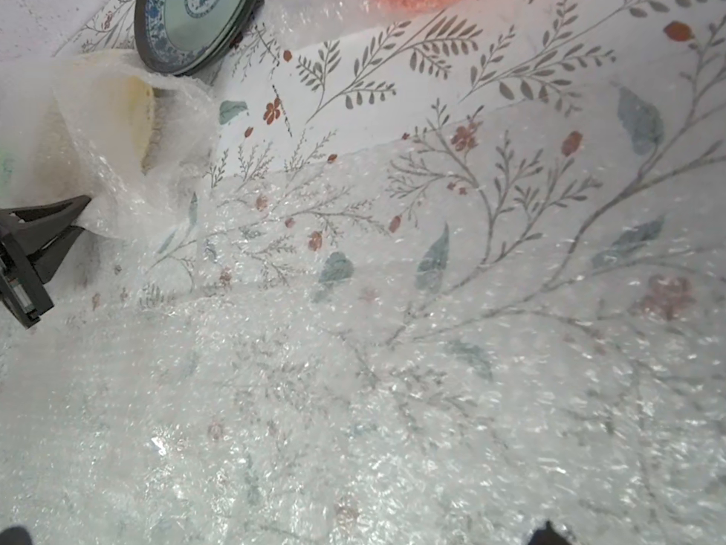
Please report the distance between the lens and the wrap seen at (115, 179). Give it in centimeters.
About 35.1 centimeters from the camera.
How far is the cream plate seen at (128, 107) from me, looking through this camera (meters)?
Depth: 0.358 meters.
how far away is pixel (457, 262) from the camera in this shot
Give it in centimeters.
Maybe 24.7 centimeters.
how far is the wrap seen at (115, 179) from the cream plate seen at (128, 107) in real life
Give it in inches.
Close to 2.1 inches.
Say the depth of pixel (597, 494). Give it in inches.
7.9 inches from the camera.
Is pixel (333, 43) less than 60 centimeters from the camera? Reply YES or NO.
YES
